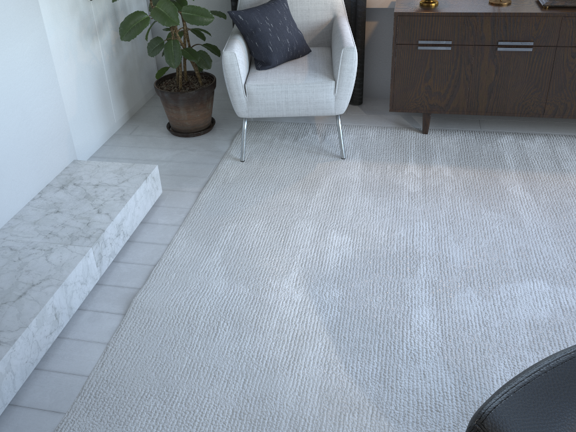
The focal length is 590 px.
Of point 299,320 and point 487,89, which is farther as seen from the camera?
point 487,89

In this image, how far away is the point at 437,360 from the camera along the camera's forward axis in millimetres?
1694

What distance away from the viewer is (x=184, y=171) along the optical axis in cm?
270

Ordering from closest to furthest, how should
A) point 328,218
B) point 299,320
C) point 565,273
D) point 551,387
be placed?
1. point 551,387
2. point 299,320
3. point 565,273
4. point 328,218

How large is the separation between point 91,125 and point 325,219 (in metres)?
1.29

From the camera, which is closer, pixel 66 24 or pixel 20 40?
pixel 20 40

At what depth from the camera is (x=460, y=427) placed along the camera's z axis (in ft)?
4.98

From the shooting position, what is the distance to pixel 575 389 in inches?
42.8

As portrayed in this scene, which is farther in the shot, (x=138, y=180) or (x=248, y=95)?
(x=248, y=95)

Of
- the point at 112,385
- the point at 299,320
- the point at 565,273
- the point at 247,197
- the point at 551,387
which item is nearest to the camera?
the point at 551,387

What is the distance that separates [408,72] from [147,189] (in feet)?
4.29

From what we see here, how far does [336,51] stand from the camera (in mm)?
2557

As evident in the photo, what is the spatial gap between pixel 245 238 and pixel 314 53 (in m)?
1.09

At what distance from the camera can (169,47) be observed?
2.66m

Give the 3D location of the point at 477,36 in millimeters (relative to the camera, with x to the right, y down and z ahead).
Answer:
(837, -793, 2574)

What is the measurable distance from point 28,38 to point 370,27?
1.76 meters

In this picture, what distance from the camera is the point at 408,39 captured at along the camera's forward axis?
2.64 metres

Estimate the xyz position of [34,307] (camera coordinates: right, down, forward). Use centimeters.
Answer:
(-74, 27, 173)

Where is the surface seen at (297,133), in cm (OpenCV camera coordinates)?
(5, -42, 297)

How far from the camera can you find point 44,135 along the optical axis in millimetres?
2281

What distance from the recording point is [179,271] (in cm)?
207

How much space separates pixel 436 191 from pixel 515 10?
866mm

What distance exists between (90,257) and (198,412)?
2.24 feet
